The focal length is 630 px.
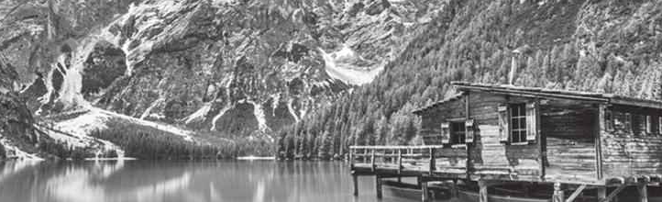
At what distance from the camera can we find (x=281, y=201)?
4276 cm

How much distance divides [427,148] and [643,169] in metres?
12.1

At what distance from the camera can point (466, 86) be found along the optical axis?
34.7 metres

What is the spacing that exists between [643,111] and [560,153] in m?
5.15

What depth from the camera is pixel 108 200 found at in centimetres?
4492

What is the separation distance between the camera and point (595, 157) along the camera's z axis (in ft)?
97.1

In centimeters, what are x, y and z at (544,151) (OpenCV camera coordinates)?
(1083, 254, 3155)

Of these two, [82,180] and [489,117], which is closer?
[489,117]

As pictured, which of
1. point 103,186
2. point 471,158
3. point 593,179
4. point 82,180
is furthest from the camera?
point 82,180

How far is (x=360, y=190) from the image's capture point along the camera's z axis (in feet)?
169

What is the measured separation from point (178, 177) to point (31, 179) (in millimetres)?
16619

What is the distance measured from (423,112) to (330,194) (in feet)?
36.5

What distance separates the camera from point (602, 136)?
29.5 meters

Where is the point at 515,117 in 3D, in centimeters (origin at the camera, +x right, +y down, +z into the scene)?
(975, 85, 3276)

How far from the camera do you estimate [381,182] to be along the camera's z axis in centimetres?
4438

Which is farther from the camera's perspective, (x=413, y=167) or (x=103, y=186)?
(x=103, y=186)

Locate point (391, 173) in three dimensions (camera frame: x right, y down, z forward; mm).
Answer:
(4015, 4715, 41125)

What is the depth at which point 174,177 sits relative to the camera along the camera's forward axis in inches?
3160

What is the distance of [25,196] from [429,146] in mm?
30504

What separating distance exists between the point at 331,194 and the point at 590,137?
73.2 ft

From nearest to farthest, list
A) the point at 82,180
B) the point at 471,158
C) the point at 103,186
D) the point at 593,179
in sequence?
the point at 593,179, the point at 471,158, the point at 103,186, the point at 82,180

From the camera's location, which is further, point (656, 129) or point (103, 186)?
point (103, 186)

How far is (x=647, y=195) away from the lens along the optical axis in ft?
119
